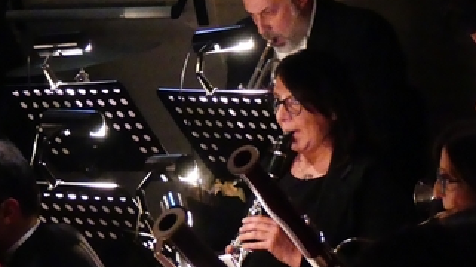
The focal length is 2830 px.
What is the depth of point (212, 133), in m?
8.672
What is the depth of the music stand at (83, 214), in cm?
837.5
